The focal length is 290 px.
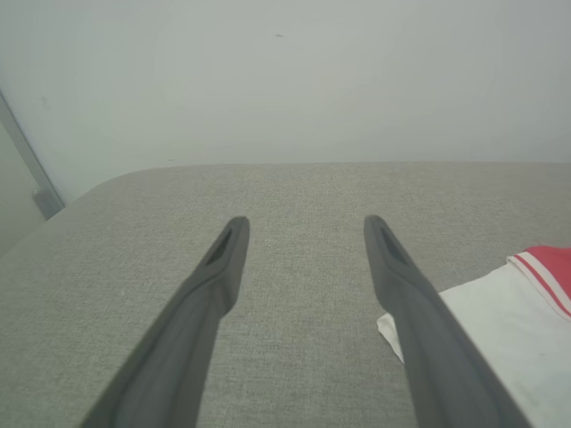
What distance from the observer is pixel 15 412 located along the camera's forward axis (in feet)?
0.614

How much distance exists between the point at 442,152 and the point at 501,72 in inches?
6.54

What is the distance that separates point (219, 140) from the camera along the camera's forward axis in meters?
0.615

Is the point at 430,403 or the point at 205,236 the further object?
the point at 205,236

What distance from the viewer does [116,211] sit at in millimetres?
369

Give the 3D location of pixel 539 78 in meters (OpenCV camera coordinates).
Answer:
(0.441, -0.236, 0.445)

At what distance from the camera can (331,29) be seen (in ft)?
1.530

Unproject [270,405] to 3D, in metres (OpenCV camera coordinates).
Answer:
(-0.008, 0.110, 0.169)

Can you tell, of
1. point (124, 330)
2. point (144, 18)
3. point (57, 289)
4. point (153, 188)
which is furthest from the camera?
point (144, 18)

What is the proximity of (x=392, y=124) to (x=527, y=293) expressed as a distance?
0.412 m

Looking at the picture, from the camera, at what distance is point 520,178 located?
33.0cm

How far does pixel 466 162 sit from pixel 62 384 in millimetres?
476

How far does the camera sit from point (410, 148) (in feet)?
1.820

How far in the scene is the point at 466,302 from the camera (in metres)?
0.197

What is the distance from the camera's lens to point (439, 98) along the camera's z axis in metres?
0.493

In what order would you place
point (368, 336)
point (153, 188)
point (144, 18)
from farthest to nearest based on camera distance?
point (144, 18) → point (153, 188) → point (368, 336)

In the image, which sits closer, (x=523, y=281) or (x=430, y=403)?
(x=430, y=403)

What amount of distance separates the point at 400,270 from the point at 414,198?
0.861ft

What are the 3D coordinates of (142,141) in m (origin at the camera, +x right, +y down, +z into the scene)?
(-0.304, -0.156, 0.647)

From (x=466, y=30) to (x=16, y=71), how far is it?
847 millimetres

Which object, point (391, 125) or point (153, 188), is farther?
point (391, 125)

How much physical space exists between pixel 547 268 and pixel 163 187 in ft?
1.390

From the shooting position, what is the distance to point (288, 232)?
0.286 meters
